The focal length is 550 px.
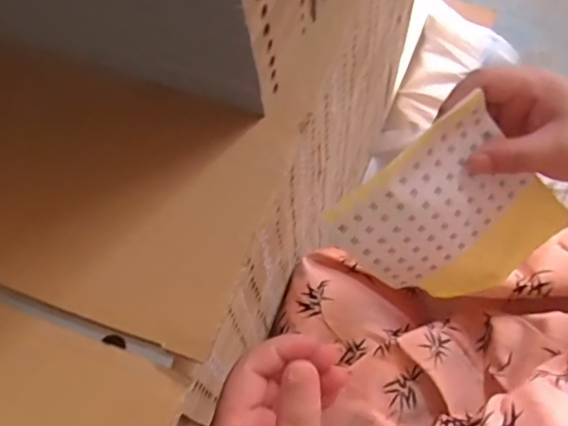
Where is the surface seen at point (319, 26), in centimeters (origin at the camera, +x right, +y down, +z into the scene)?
(2.4, -12.5, 36.4)

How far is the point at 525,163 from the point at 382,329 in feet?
0.794

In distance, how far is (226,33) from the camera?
0.269 m

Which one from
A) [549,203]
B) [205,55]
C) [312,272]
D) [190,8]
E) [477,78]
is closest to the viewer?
[190,8]

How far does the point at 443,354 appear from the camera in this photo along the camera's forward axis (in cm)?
48.4

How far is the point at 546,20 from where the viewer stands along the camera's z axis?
1182mm

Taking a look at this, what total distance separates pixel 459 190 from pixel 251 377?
0.172 m

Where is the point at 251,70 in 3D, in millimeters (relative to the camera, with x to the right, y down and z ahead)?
(-17, -75, 289)

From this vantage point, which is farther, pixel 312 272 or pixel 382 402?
pixel 312 272

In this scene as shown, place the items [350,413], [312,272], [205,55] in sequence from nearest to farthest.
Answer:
1. [205,55]
2. [350,413]
3. [312,272]

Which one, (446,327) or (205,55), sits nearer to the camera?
(205,55)

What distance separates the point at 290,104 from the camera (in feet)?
1.066

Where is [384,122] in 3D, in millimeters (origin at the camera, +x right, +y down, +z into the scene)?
(175, -158, 944)

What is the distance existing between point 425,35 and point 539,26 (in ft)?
1.069

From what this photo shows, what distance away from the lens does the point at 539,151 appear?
31.8cm

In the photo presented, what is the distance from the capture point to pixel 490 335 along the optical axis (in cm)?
48.8

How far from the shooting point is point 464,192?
1.134 feet

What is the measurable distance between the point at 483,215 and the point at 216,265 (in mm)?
182

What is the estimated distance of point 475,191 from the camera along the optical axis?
34.7cm

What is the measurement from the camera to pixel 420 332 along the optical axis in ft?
1.617

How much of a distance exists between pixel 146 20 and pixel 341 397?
1.090ft

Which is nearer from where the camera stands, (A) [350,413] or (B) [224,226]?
(B) [224,226]

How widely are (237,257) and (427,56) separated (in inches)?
34.05
